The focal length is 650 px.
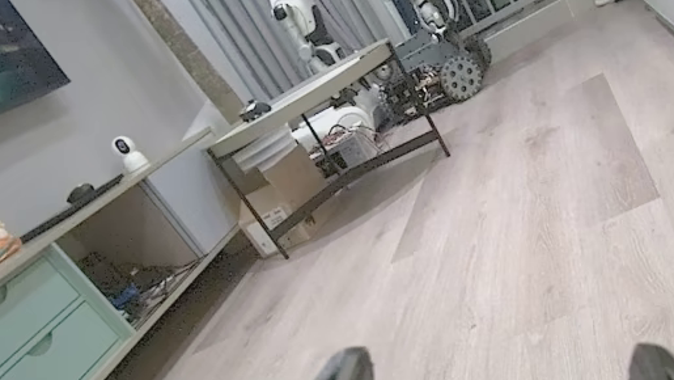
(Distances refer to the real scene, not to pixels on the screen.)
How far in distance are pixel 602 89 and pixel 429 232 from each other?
0.799 m

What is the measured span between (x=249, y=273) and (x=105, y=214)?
0.519 m

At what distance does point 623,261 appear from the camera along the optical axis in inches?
43.32

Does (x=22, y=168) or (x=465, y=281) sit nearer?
(x=465, y=281)

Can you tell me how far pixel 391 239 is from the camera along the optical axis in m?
1.972

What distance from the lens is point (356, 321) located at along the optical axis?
1.583 metres

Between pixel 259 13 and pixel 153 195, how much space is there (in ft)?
5.438

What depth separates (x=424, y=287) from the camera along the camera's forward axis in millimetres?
1526

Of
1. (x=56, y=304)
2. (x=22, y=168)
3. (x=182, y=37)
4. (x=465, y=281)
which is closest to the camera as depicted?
(x=465, y=281)

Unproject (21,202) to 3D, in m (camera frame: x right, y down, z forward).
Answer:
(-0.963, 0.053, 2.335)

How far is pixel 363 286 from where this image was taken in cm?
176.4

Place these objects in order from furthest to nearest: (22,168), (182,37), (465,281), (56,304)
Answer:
(182,37)
(22,168)
(56,304)
(465,281)

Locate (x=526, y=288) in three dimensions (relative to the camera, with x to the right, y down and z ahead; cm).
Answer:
(36.6, 19.3, 122.3)

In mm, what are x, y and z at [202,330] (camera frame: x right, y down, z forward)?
(-431, 473, 2282)

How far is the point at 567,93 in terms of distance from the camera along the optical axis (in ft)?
7.462

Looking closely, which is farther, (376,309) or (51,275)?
(51,275)

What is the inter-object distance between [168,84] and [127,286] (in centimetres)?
121.3

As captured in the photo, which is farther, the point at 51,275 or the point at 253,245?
the point at 253,245

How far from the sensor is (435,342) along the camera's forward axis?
4.135ft

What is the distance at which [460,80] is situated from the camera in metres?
3.159

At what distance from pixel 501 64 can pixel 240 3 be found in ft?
4.517

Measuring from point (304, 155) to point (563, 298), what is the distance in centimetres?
162.3

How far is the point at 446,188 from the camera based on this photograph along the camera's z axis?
82.18 inches
